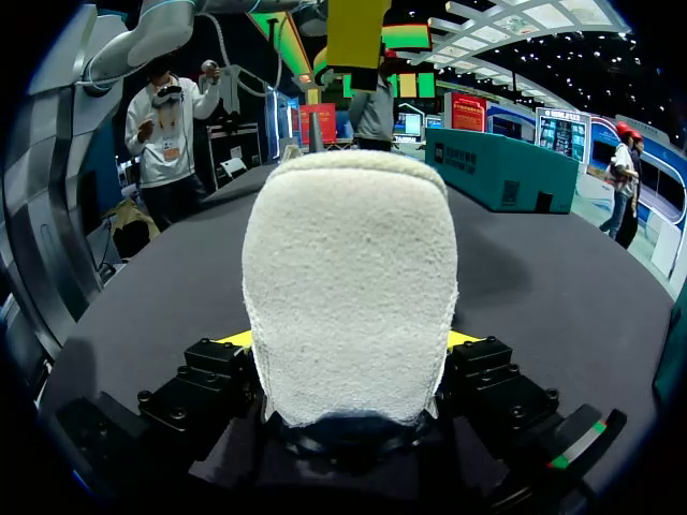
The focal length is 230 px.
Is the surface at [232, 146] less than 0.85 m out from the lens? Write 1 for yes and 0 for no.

0

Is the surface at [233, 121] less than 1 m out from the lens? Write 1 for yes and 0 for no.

0

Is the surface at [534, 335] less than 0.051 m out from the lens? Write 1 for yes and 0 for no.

0

